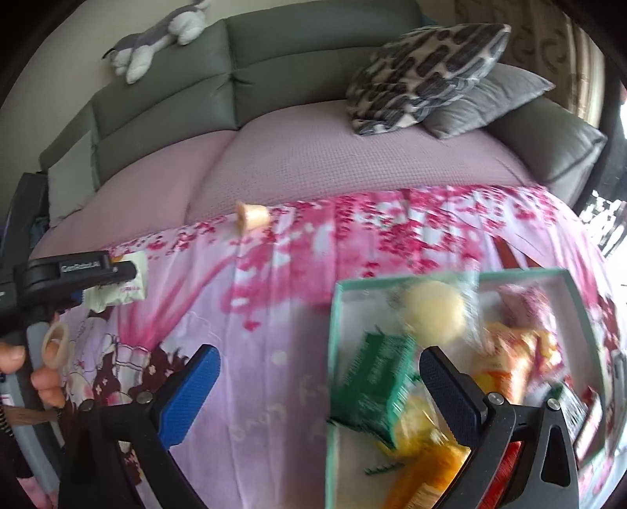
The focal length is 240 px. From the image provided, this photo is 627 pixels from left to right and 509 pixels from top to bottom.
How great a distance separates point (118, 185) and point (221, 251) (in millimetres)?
709

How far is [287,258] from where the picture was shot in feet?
0.897

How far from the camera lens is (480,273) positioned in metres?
0.193

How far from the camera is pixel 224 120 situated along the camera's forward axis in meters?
0.702

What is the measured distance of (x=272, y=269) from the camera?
0.267 metres

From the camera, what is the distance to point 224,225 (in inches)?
12.95

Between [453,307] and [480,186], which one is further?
[480,186]

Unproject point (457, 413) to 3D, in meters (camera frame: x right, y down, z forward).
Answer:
(0.052, 0.051, 0.068)

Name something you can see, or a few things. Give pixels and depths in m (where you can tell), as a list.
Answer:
- patterned cushion (423, 67)
- plush toy (157, 39)
- round yellow cake (433, 309): 0.166 m
- green packet (376, 376): 0.142 m
- teal-rimmed box (525, 274): 0.185 m

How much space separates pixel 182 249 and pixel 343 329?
260mm

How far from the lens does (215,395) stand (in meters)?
0.190

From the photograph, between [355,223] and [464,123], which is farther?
[464,123]

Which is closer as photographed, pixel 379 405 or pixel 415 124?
pixel 379 405

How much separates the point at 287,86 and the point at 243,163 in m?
0.449

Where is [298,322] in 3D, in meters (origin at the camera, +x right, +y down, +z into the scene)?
(-0.019, 0.044, 0.225)

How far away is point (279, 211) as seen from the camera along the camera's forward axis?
331mm

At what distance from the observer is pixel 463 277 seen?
0.578 ft

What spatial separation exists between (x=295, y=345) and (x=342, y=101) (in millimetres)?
718
